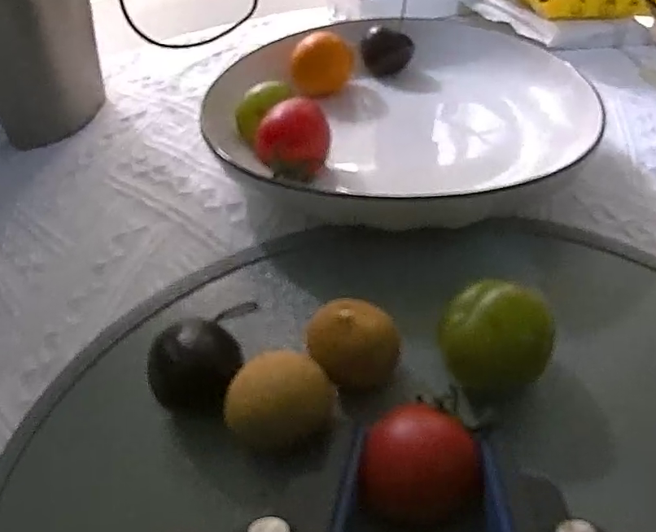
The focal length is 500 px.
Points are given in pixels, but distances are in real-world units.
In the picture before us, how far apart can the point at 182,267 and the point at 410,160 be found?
4.01 inches

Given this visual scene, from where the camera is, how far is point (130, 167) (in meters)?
0.235

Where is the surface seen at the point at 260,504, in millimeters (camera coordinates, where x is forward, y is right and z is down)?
(119, -20, 61)

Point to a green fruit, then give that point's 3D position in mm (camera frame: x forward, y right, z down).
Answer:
(496, 336), at (117, 41, 17)

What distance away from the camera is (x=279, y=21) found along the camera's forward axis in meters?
0.359

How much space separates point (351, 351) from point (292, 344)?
31 millimetres

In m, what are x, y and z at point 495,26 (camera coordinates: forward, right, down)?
(0.328, 0.116, -0.183)

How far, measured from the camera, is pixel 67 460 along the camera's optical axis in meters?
0.130

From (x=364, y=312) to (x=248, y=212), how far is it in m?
0.089

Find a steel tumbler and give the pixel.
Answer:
[23,10]

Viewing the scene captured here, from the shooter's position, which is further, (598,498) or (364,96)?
(364,96)

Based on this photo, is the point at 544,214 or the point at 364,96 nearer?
the point at 544,214

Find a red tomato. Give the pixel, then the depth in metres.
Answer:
(419, 474), 0.097 metres

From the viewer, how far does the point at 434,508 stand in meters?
0.098

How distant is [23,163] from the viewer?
25.6 centimetres

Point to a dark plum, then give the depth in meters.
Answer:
(195, 364), 0.126 meters

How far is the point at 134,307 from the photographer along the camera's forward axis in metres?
0.169

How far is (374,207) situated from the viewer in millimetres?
152

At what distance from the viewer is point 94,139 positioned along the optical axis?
0.854 ft

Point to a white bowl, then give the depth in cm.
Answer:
(503,141), 21.1 cm

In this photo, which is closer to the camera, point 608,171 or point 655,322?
point 655,322

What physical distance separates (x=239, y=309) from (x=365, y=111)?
0.125 metres
